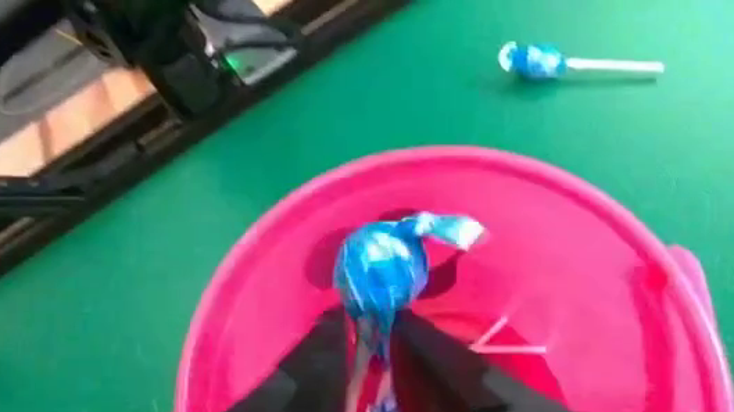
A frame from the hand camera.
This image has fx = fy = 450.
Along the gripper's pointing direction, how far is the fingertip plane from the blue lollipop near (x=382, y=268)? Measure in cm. 1.6 centimetres.
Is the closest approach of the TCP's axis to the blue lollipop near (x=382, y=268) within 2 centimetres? Yep.
